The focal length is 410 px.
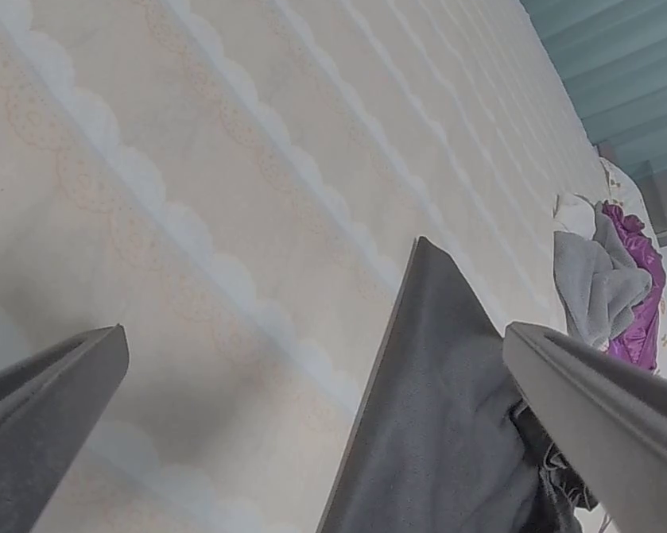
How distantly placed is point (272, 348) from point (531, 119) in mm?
641

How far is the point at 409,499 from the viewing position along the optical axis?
0.220 metres

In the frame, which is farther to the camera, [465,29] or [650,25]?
[650,25]

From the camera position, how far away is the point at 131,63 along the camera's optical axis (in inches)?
5.78

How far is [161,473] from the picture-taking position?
0.143 metres

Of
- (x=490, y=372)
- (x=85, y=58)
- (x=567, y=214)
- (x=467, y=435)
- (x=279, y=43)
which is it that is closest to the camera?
(x=85, y=58)

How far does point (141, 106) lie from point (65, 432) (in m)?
0.126

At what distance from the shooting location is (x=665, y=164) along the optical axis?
1.552 m

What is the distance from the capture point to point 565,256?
0.527m

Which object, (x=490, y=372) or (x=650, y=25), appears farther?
(x=650, y=25)

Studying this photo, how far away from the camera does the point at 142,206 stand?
14.9 cm

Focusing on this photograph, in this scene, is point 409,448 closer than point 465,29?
Yes

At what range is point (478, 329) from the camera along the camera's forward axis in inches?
11.84

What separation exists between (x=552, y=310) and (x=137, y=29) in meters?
0.525

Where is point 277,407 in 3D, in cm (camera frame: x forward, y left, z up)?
(18.5, 2.4, -6.3)

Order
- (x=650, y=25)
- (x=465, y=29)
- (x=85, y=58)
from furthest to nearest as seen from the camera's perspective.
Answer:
(x=650, y=25) > (x=465, y=29) > (x=85, y=58)

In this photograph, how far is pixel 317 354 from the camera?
206 mm

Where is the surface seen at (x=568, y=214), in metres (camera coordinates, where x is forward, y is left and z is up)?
(0.581, -0.355, 0.061)

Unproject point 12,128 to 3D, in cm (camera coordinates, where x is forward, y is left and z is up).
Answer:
(11.2, 11.1, 4.0)

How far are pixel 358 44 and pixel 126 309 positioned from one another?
244mm

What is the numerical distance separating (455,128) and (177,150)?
11.57 inches

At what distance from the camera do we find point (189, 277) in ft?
0.529

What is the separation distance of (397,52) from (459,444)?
30.4 cm
